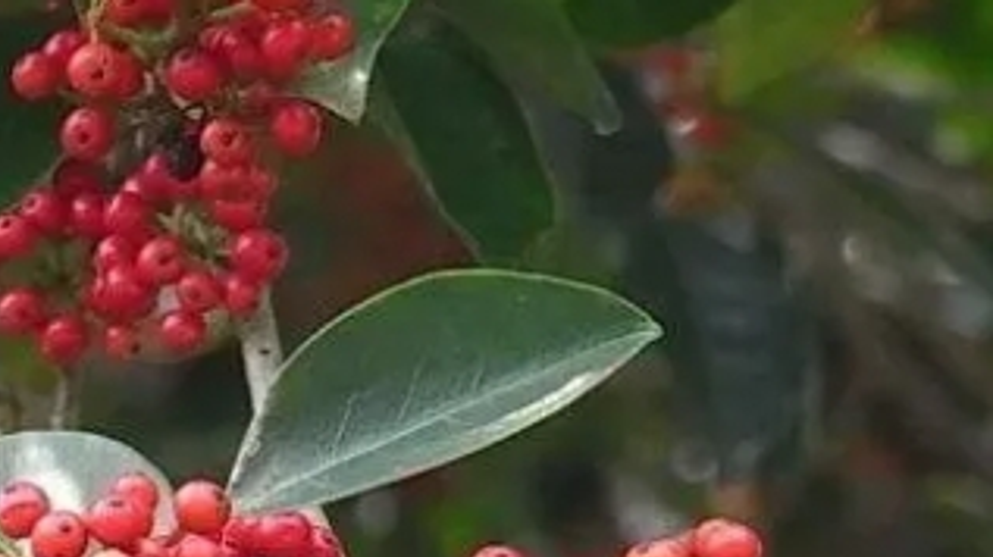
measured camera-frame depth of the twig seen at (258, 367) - 29 inches
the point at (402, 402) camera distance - 28 inches
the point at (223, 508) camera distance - 27 inches
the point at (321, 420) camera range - 27 inches
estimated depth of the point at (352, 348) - 28 inches
